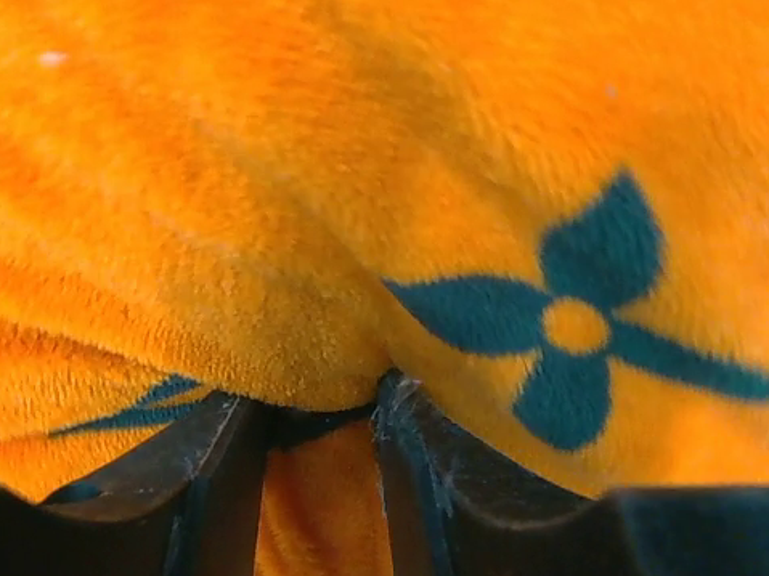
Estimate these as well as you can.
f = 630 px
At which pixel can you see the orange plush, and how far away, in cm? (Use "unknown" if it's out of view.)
x=310, y=231, 12 centimetres

